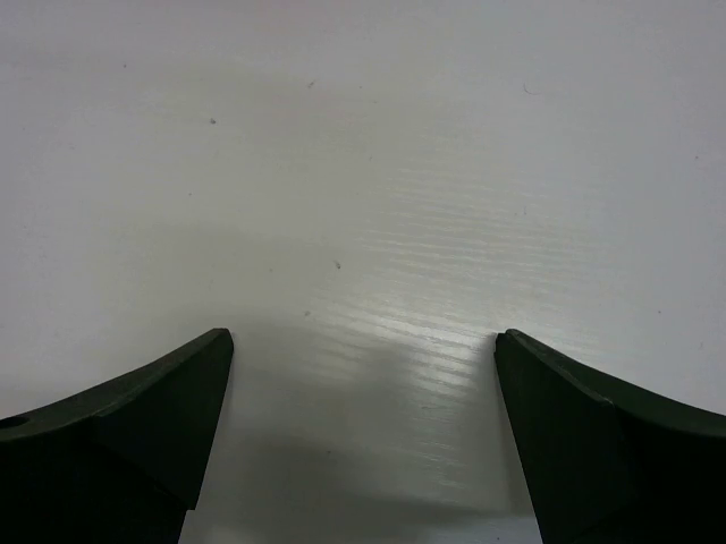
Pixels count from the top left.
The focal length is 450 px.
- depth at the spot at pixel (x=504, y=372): 0.145 metres.
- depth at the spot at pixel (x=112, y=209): 0.164 metres.
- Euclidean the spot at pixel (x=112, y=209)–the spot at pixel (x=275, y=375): 0.088 metres.
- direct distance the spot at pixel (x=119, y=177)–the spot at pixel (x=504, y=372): 0.156 metres.
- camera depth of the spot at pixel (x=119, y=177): 0.167 metres.
